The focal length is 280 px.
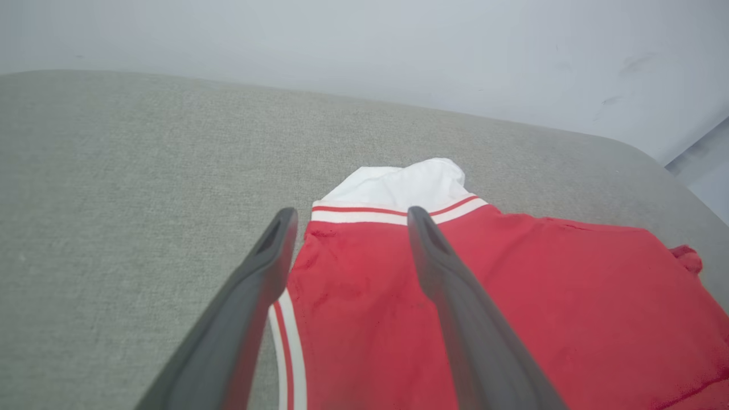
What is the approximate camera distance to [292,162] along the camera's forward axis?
0.27 m

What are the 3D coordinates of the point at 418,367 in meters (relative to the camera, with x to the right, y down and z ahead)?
(0.035, 0.106, 0.170)

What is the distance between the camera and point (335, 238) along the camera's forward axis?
213 millimetres

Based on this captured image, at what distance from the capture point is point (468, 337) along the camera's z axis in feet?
0.20

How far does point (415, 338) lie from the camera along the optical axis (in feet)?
0.59

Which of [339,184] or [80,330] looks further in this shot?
[339,184]

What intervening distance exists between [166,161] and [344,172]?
0.16 metres

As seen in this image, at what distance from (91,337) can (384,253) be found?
0.18 m

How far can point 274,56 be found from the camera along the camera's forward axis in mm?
499

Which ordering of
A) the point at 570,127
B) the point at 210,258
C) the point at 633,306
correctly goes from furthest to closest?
1. the point at 570,127
2. the point at 633,306
3. the point at 210,258

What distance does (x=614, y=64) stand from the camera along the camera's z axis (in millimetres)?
597

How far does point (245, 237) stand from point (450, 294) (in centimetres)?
17.6

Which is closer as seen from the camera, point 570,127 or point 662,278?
point 662,278

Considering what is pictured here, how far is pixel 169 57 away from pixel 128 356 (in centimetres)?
50.8

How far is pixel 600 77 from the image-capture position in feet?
2.03

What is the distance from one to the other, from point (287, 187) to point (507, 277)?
0.20 m

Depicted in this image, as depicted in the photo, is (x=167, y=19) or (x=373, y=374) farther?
(x=167, y=19)

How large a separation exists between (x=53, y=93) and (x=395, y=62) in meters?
0.49

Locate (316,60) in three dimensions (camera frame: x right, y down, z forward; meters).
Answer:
(-0.084, -0.246, 0.514)

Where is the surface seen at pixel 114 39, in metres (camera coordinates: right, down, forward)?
(-0.410, -0.256, 0.443)

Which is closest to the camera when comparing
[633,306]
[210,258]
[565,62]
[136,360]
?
[136,360]

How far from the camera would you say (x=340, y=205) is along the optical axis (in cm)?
23.0

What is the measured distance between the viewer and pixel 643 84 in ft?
2.11
